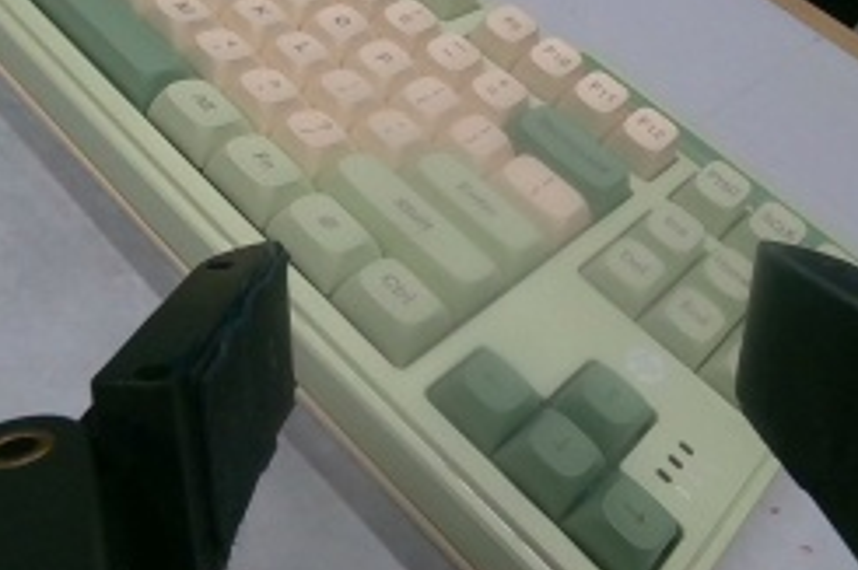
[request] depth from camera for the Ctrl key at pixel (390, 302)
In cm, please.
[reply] 16.6 centimetres
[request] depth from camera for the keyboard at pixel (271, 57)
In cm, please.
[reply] 21.2 centimetres
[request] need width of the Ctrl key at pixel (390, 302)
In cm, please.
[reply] 1.5 centimetres
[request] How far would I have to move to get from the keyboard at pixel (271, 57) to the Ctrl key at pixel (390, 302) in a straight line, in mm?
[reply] 89 millimetres
